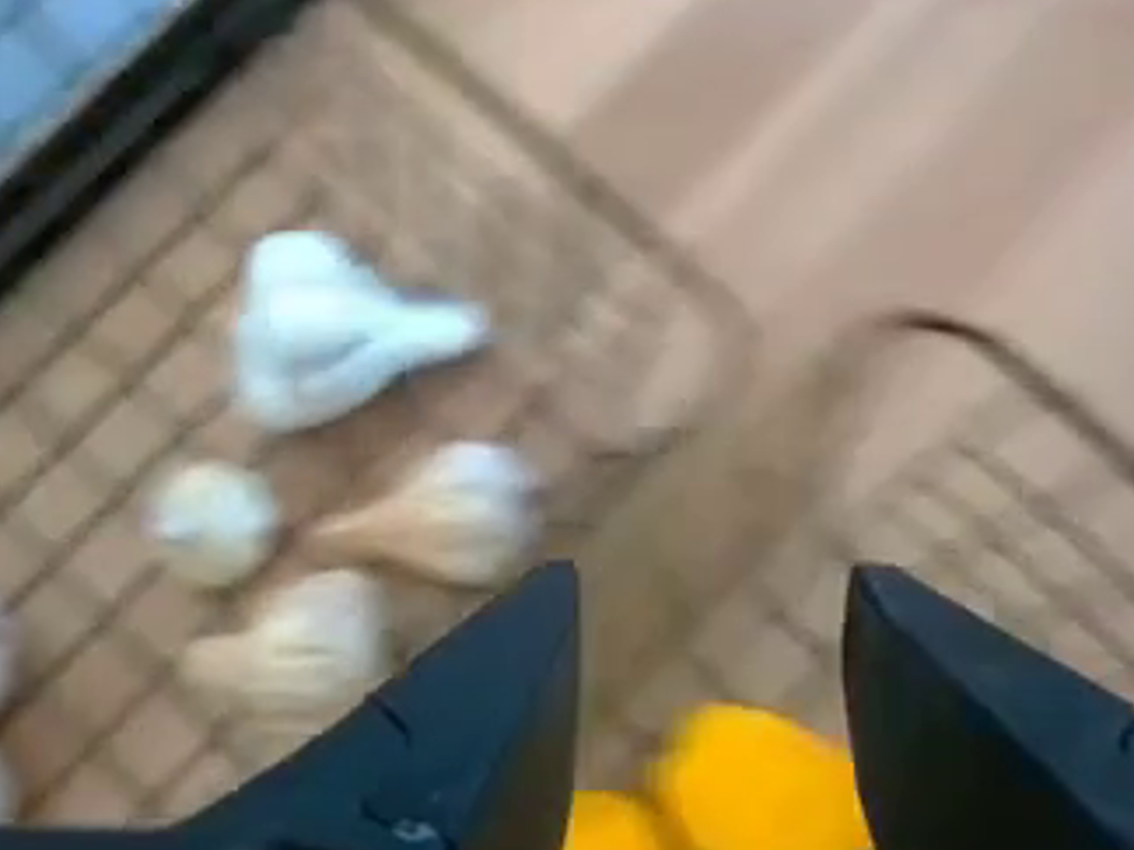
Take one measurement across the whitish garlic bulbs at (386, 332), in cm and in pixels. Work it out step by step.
Actual span ≈ 7.5 cm
Edge pixels: (236, 332), (488, 332)
Span in the image = 488 − 236 = 252 px
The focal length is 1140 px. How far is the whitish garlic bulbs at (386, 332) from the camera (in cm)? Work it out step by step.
Depth = focal length × actual span / span in the image = 1140 × 7.5 / 252 = 33.9 cm
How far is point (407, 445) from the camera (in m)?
0.36
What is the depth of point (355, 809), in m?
0.06
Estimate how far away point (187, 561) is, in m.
0.34
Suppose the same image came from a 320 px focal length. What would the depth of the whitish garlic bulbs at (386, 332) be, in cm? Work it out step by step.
Depth = focal length × actual span / span in the image = 320 × 7.5 / 252 = 9.5 cm
